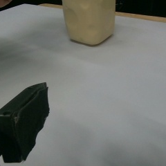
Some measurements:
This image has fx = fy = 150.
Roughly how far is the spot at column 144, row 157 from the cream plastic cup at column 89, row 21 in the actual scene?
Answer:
Just about 223 millimetres.
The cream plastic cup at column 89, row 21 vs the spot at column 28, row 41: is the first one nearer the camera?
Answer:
Yes.
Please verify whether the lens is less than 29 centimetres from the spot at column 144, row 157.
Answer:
Yes.
